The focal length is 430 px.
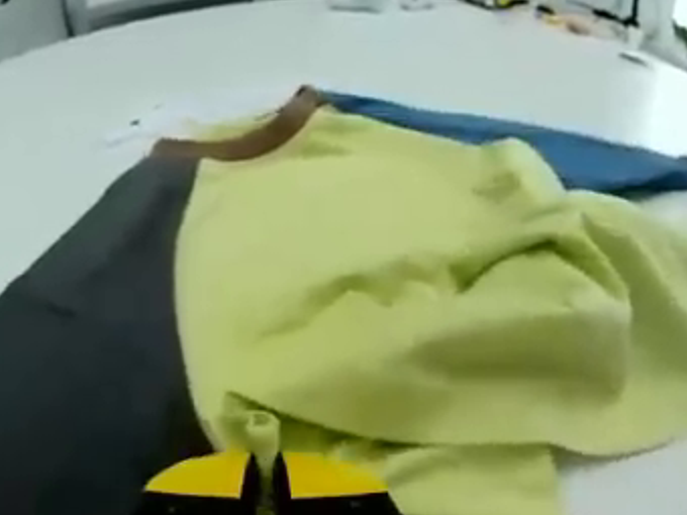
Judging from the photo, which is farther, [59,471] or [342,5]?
[342,5]

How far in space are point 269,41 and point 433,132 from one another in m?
0.37

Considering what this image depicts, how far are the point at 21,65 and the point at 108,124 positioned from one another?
17.62 inches

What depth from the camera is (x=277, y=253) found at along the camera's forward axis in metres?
0.19

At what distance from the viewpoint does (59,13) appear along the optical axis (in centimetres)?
167.2

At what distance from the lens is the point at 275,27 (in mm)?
625

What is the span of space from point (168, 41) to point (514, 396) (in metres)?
0.66

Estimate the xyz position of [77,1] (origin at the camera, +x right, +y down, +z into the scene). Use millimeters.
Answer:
(-1039, -1078, 1285)

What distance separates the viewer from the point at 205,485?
0.283 ft

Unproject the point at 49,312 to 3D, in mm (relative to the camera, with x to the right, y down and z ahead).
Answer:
(-129, 25, 158)

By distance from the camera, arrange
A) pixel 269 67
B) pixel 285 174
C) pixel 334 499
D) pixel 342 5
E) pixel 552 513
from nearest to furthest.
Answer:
1. pixel 334 499
2. pixel 552 513
3. pixel 285 174
4. pixel 269 67
5. pixel 342 5

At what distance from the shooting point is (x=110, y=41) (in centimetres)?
59.0

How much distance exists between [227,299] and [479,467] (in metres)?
0.11

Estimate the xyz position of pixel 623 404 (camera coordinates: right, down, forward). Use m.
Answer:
(0.112, 0.056, 0.135)

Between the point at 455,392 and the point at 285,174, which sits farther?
the point at 285,174

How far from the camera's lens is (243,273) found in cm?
17.8

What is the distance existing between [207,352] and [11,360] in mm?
88

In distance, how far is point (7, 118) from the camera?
1.115 ft

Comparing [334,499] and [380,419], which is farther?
[380,419]

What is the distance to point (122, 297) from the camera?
0.17 meters

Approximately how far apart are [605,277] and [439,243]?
0.245 ft

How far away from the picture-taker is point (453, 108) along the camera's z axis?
14.96 inches

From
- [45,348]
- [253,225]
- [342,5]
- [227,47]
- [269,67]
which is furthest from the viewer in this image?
[342,5]
